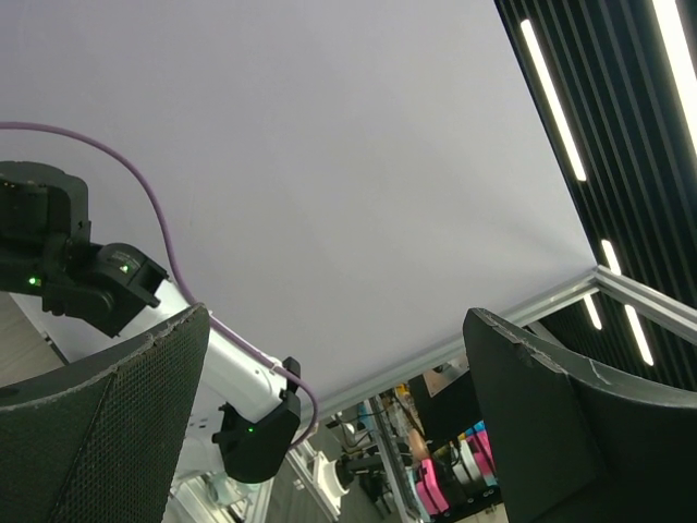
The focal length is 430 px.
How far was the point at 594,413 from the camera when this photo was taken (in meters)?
0.074

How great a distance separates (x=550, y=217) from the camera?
69.0 cm

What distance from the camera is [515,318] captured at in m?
0.733

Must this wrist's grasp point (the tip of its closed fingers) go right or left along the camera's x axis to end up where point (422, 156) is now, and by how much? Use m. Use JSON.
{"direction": "right", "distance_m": 0.115}

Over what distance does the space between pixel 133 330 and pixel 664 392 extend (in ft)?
1.395

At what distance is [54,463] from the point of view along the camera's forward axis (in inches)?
2.70

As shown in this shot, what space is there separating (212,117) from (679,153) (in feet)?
6.660

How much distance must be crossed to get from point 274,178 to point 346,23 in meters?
0.246

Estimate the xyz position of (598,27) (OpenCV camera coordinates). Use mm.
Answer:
(1094, -1038, 1859)

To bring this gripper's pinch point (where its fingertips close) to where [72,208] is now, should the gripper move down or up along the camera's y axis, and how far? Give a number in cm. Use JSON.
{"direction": "up", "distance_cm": 6.6}

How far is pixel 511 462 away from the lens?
0.359 ft

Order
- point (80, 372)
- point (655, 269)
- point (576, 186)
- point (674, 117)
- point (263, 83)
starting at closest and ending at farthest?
1. point (80, 372)
2. point (263, 83)
3. point (674, 117)
4. point (655, 269)
5. point (576, 186)

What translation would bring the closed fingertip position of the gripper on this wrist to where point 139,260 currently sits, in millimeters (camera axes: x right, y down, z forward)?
(-208, -21, 280)

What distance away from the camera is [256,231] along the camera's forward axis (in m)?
0.698

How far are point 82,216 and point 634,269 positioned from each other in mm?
2944

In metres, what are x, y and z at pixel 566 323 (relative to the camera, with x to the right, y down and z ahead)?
(1.911, 0.520, 3.738)

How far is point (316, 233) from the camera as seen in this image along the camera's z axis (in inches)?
27.48

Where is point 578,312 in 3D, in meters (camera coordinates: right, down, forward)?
(1.880, 0.395, 3.482)

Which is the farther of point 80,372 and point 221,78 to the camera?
point 221,78

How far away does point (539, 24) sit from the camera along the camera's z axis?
7.185 ft

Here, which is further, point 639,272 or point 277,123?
point 639,272

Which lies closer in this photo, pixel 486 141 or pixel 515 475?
pixel 515 475

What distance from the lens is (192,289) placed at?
727mm

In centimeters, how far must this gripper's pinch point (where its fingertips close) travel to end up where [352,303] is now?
58.6

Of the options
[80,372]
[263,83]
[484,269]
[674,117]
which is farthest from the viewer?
[674,117]

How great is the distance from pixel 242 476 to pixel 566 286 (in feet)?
1.905

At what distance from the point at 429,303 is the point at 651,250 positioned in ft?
7.188
